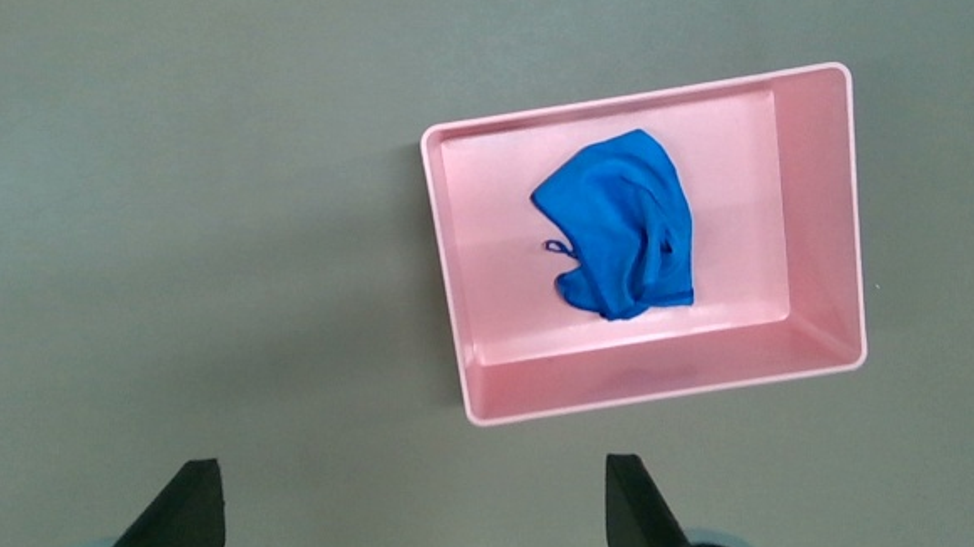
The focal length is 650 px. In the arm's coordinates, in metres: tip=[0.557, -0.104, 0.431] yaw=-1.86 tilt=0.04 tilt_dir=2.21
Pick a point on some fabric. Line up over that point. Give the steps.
Fabric: pixel (615, 200)
Where the gripper would land: (451, 236)
Gap right in the picture ~ 0.141 m
Gap up in the picture ~ 0.023 m
Picture right, in the arm's axes = (cos(yaw), sin(yaw)) = (cos(-1.86), sin(-1.86)) = (-0.285, -0.958)
Picture up, in the arm's axes = (-sin(yaw), cos(yaw)) = (0.958, -0.285)
Move = gap right * picture right + gap up * picture up = 0.141 * (-0.285, -0.958) + 0.023 * (0.958, -0.285) = (-0.018, -0.142) m
Target = tip + move = (0.557, -0.104) + (-0.018, -0.142) = (0.539, -0.246) m
Distance to move = sqrt((-0.018)**2 + (-0.142)**2) = 0.143 m
Lined up to begin with (within 0.02 m)? 0.143 >= 0.02, so no
